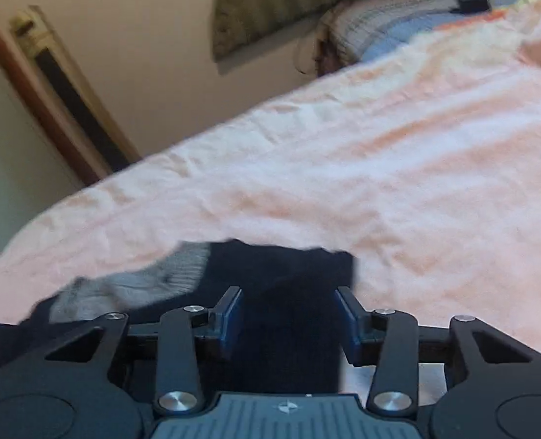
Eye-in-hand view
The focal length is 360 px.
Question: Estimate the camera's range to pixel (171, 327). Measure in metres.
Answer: Approximately 0.089 m.

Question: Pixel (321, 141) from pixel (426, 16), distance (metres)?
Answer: Straight line: 0.460 m.

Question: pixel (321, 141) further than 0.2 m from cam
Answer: Yes

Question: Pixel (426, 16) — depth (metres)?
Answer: 0.572 m from the camera.

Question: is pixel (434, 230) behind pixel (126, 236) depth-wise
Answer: No

